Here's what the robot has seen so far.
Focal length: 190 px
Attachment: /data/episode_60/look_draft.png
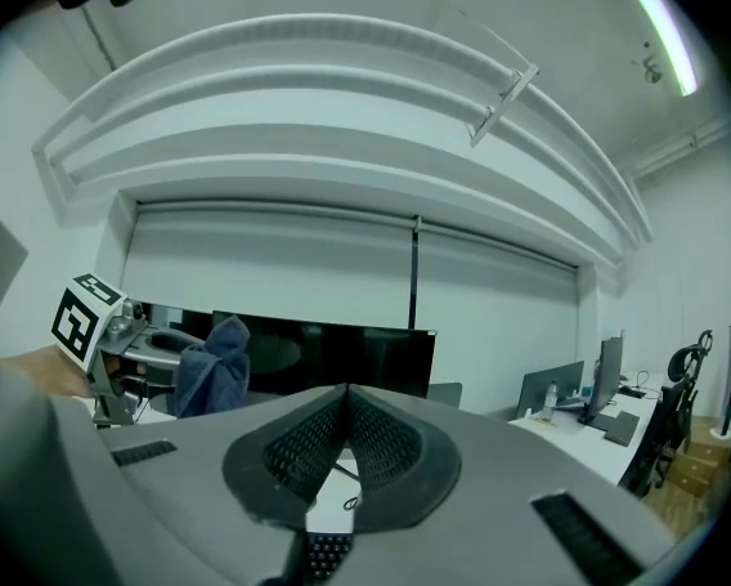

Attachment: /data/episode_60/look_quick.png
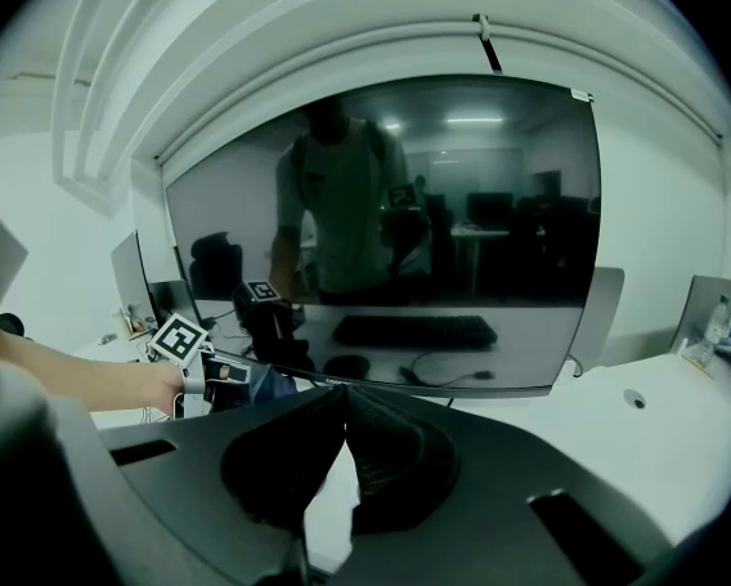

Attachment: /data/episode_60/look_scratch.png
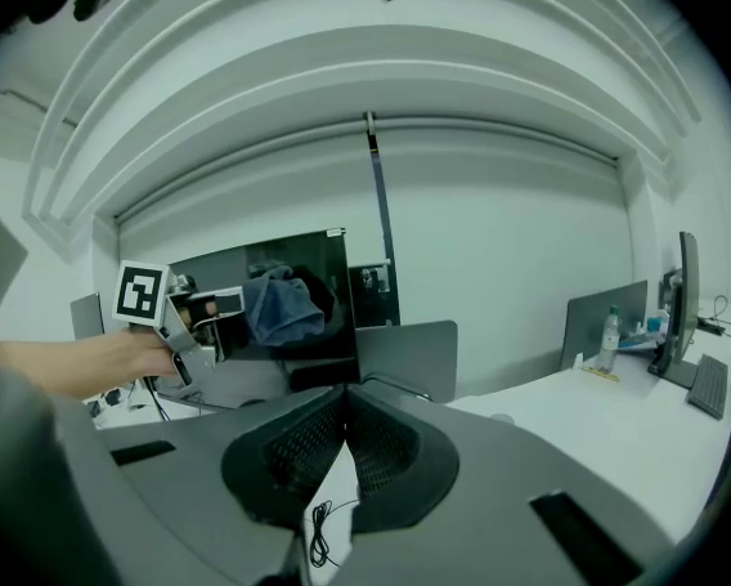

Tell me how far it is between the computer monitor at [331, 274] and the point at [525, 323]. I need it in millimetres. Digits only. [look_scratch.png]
909
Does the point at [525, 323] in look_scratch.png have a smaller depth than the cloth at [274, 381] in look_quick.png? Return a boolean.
False
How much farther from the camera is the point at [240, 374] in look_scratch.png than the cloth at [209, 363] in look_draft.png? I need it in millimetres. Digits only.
177
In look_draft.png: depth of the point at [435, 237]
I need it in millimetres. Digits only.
1081
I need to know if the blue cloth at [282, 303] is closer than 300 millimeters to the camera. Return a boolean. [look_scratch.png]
True
